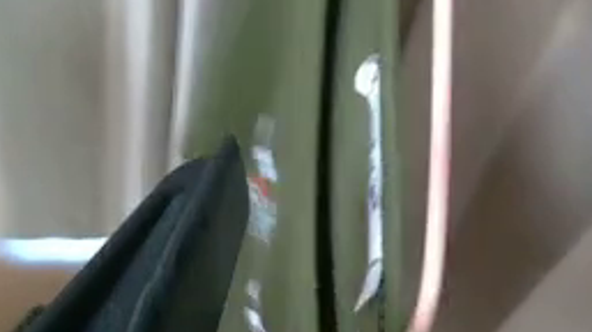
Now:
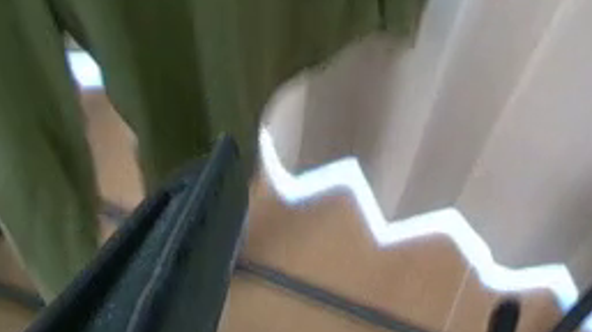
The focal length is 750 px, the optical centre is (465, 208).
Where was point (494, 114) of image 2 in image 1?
out of view
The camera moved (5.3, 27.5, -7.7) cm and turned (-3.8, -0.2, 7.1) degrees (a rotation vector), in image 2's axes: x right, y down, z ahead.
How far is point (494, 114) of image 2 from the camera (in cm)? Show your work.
Same point in image 1: out of view, so can't triangulate
Depth by eye ≈ 98.2 cm
